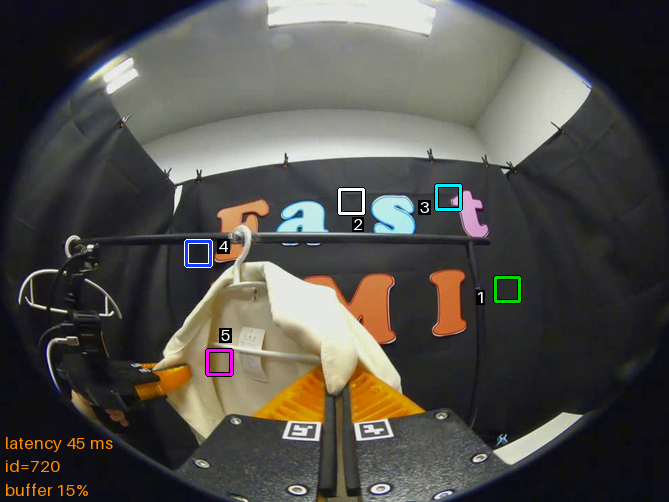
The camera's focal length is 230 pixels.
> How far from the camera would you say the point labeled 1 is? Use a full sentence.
The depth of the point labeled 1 is 33.1 inches.
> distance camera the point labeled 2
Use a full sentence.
From where the picture was taken, the point labeled 2 is about 41.7 inches away.
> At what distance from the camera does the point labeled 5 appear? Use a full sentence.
The depth at the point labeled 5 is 7.3 inches.
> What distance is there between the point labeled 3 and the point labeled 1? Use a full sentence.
A string stretched from the point labeled 3 to the point labeled 1 would measure 24.4 inches.
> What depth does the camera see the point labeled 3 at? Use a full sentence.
The point labeled 3 appears at a camera distance of 40.7 inches.
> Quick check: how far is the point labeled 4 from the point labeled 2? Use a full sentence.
The vector from the point labeled 4 to the point labeled 2 has a length of 34.0 inches.
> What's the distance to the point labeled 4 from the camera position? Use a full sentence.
The point labeled 4 is at a depth of 40.8 inches.
